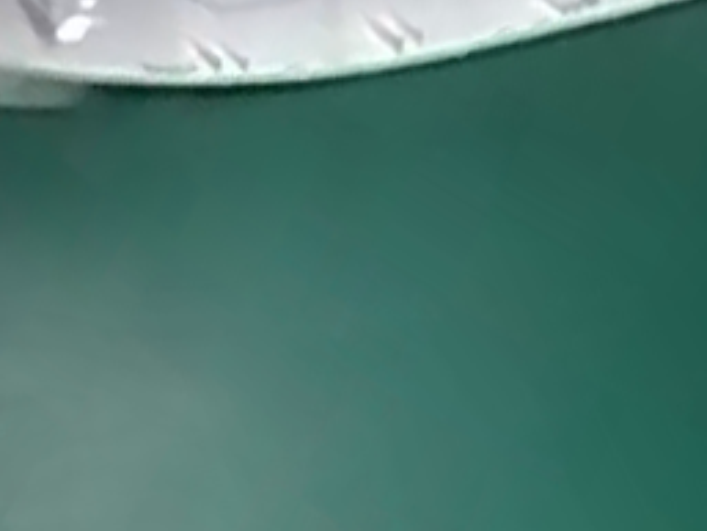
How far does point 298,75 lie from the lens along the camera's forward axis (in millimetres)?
375

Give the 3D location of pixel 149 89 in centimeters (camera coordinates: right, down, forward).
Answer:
(-3.9, -3.4, 37.0)

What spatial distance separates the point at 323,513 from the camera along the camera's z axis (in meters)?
0.391

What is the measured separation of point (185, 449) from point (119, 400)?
17mm

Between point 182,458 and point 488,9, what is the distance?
0.110m

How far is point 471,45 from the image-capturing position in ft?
1.264

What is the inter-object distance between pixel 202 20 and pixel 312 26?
2.2 cm

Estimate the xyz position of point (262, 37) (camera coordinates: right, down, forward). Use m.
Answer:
(-0.018, -0.044, 0.376)

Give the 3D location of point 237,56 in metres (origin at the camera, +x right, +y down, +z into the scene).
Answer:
(-0.022, -0.040, 0.373)

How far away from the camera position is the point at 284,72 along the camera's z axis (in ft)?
1.226

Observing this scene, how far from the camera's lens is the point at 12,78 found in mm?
376

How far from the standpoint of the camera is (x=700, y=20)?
39.0 centimetres

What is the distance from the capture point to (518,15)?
39.2 centimetres

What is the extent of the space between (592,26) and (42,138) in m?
0.112

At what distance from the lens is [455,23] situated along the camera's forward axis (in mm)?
390

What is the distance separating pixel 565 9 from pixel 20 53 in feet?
0.360

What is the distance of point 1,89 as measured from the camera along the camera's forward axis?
1.237 feet
